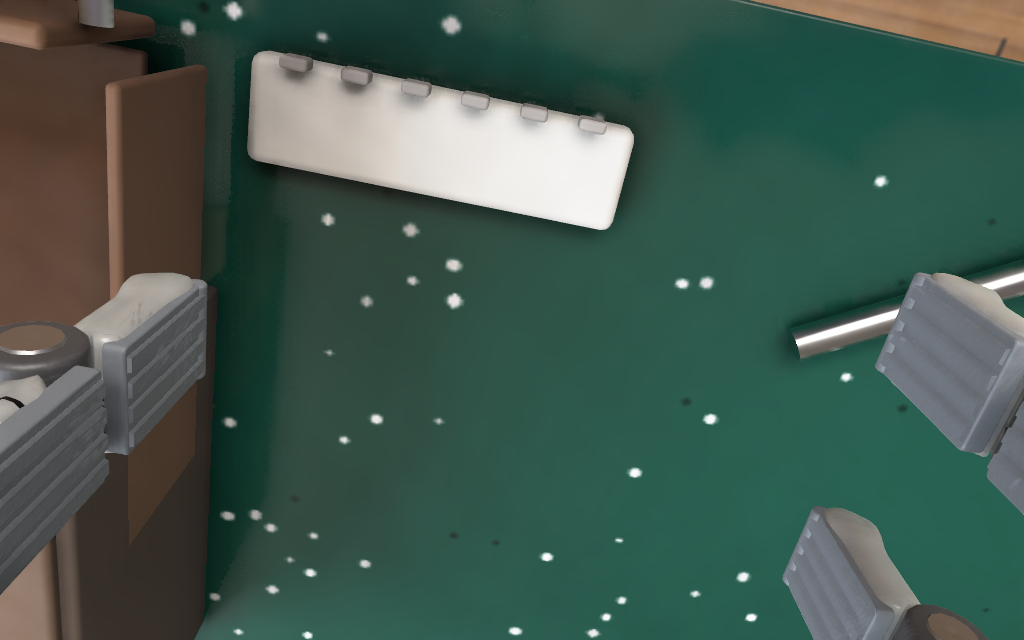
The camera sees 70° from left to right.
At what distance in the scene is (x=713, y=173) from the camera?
1.064ft

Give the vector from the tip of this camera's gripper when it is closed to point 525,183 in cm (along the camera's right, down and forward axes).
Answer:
(0.2, -7.1, 16.5)

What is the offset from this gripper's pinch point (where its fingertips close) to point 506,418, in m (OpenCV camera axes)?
(-0.007, 0.038, 0.231)

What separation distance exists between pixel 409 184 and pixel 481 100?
0.160 ft

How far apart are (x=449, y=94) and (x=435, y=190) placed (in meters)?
0.040

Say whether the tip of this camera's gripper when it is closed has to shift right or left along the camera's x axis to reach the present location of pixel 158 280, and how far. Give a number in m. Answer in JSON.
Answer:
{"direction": "left", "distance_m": 0.067}

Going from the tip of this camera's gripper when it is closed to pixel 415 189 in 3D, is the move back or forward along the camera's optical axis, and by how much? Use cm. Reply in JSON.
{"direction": "forward", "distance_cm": 16.7}

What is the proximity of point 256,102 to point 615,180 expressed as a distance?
5.97 inches

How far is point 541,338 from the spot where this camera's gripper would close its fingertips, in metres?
0.212

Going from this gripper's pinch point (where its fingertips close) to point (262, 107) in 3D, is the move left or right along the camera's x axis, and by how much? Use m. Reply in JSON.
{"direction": "left", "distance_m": 0.106}

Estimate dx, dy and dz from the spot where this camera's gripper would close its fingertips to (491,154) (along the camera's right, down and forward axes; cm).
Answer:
(-1.3, -8.2, 16.0)

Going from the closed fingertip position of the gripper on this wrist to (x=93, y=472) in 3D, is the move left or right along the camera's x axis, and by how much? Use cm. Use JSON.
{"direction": "left", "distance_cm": 6.6}

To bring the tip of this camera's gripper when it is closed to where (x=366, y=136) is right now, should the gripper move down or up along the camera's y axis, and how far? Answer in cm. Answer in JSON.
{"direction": "up", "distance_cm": 8.9}

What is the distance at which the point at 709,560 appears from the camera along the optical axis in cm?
41.3

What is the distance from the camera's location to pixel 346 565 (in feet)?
1.372

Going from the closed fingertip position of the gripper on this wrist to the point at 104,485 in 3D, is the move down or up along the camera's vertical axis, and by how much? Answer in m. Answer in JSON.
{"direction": "down", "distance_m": 0.048}

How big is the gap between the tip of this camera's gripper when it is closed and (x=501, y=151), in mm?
180

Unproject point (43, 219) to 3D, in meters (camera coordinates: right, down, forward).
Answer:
(-0.202, -0.043, 0.316)

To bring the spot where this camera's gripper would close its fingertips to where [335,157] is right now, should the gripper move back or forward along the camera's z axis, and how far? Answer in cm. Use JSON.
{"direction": "forward", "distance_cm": 16.2}

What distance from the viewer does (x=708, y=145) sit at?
0.319m
